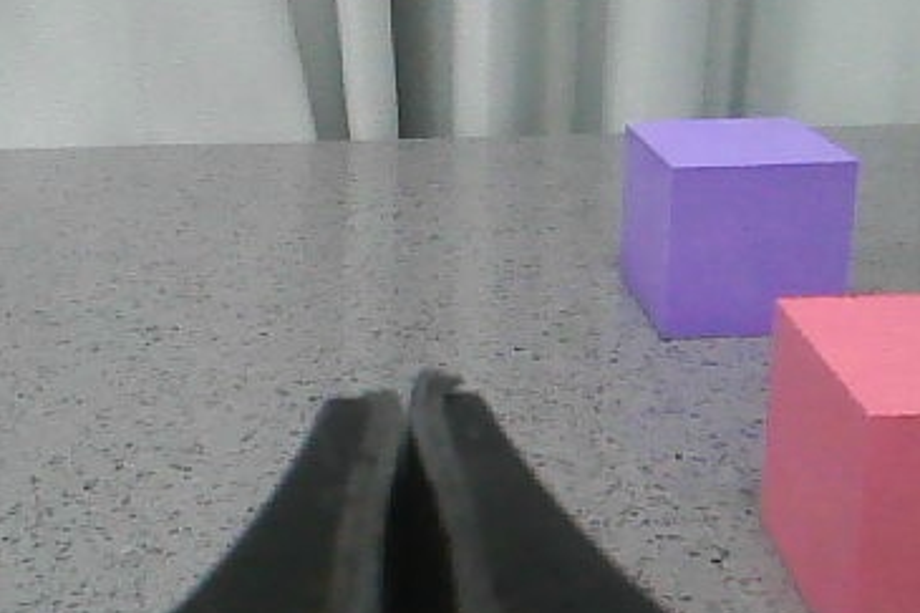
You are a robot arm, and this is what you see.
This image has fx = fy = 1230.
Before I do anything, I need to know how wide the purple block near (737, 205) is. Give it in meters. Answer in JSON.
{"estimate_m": 0.079}

